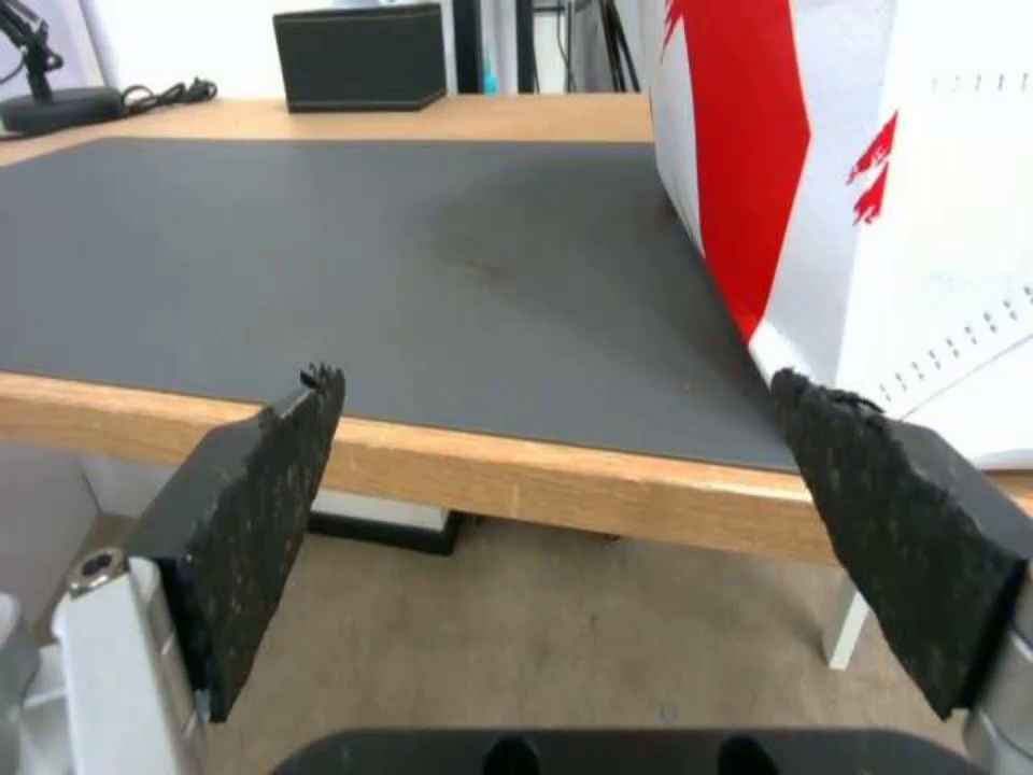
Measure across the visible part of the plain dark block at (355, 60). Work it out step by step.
Physical size ~ 22.5 cm
Edge pixels: (280, 65), (444, 55)
Size in the image = sqrt((444 - 280)**2 + (65 - 55)**2) = 164 px
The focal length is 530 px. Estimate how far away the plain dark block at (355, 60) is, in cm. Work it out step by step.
Distance from the camera = focal length * physical size / size in the image = 530 * 22.5 / 164 = 72.7 cm
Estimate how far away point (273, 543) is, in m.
0.100
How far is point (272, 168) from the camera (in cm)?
55.3
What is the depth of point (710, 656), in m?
1.055
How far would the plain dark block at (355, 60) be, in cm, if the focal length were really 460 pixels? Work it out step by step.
Distance from the camera = focal length * physical size / size in the image = 460 * 22.5 / 164 = 63.1 cm
